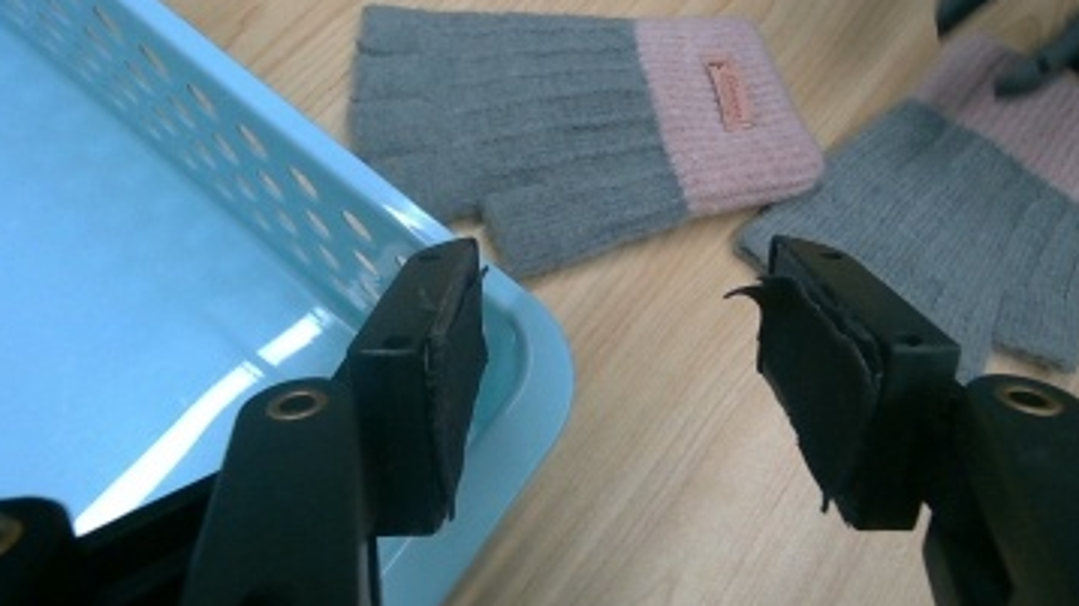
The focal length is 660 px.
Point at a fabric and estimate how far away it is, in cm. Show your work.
Pixel: (589, 128)
Opposite edges: (353, 138), (817, 154)
Apparent size = sqrt((817 - 353)^2 + (154 - 138)^2) = 464 px
Actual size: about 15.9 cm
Depth = focal length * actual size / apparent size = 660 * 15.9 / 464 = 22.6 cm
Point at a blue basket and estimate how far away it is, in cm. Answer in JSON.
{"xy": [179, 242], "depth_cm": 19.6}
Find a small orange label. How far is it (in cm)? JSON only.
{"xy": [721, 67], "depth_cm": 23.7}
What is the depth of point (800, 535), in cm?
19.1
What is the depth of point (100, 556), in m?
0.063
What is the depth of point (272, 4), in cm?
23.9
